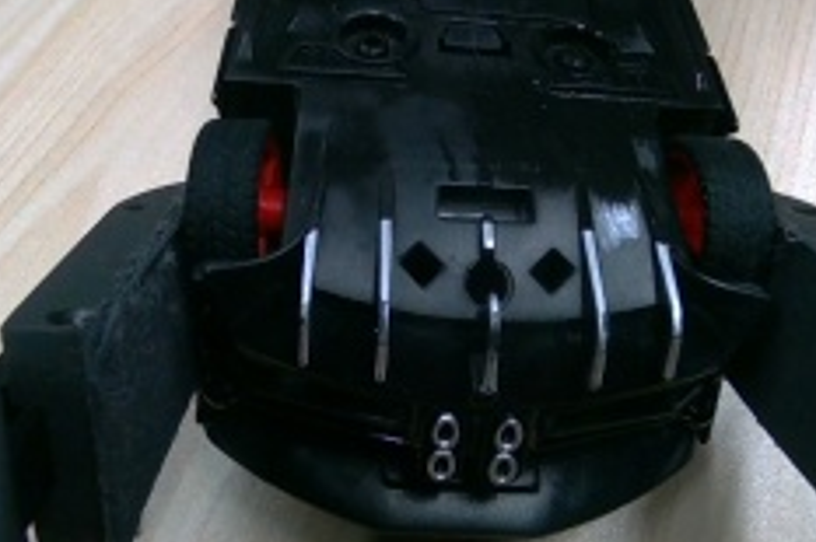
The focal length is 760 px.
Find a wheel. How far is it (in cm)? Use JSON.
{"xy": [716, 169], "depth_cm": 7.9}
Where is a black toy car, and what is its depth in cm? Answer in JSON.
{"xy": [478, 222], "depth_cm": 7.4}
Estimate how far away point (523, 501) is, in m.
0.08
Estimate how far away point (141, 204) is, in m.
0.09
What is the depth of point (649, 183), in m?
0.08
